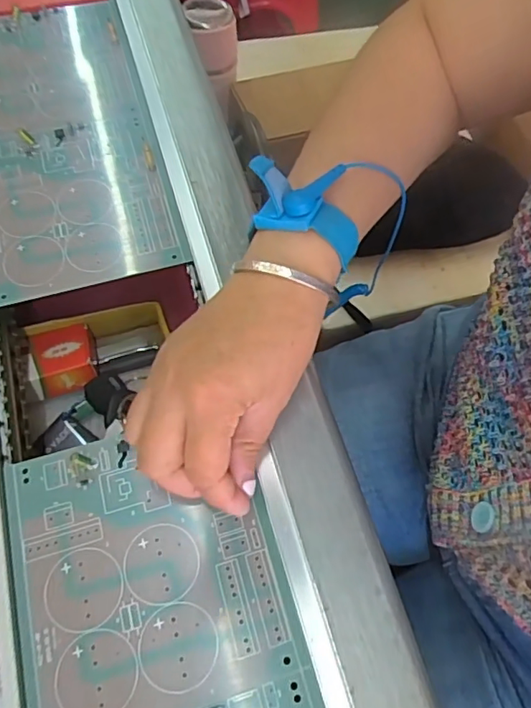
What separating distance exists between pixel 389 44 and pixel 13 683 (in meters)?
0.389

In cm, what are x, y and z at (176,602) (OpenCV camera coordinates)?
(-4.2, 11.7, 26.0)

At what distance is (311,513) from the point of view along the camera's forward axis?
269 mm

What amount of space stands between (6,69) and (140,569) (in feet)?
1.202

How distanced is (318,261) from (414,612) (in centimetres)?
30.5

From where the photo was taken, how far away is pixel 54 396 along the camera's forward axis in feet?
1.218

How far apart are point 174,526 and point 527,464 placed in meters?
0.191

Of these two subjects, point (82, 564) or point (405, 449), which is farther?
point (405, 449)

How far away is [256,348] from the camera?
240mm

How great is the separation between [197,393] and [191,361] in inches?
0.64

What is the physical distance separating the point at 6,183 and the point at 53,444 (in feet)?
0.571

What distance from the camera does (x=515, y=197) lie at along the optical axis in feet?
1.873

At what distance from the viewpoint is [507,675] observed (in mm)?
377

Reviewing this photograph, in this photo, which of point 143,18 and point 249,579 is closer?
point 249,579

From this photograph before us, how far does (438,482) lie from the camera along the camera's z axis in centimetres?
34.7

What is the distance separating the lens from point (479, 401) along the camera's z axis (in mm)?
333

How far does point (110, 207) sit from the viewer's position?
13.64 inches

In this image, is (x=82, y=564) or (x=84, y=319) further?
(x=84, y=319)

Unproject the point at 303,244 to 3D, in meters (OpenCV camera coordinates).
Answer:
(0.019, -0.054, 0.265)

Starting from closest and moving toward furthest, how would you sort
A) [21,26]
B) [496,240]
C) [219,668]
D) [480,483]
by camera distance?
[219,668] → [480,483] → [21,26] → [496,240]

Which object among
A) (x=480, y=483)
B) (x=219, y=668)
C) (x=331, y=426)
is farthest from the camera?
(x=480, y=483)

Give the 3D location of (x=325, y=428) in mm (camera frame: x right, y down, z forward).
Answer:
(31, 39, 284)

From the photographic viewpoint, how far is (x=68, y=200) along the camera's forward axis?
0.348 m
